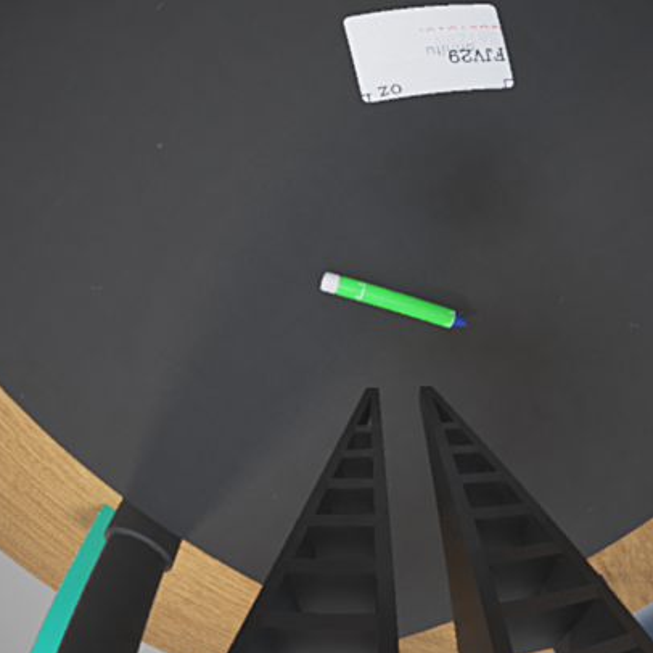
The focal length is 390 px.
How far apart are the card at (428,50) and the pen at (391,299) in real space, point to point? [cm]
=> 14.9
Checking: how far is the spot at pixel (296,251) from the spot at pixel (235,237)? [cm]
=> 3.8
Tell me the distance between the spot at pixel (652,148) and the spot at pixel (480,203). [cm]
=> 13.6
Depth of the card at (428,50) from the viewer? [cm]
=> 17.1
